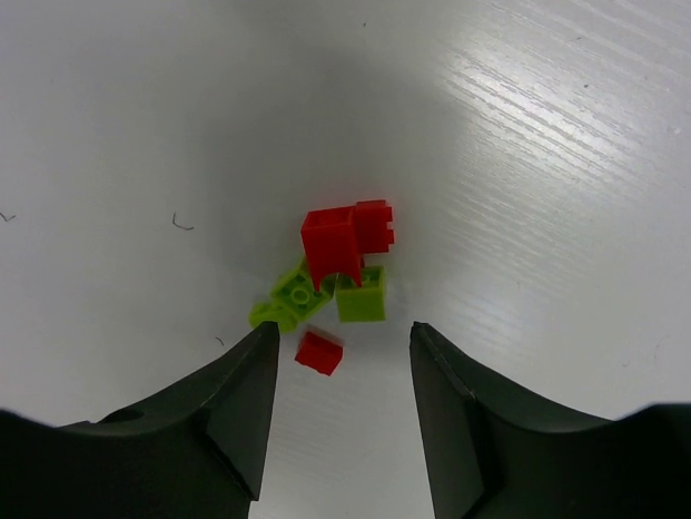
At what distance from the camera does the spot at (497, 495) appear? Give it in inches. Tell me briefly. Somewhere near 2.5 inches.
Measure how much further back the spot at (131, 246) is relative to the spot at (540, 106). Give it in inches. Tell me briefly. My estimate is 1.4 inches.
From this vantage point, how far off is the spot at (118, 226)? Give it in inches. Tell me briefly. The camera is 6.2 inches from the spot at (118, 226).
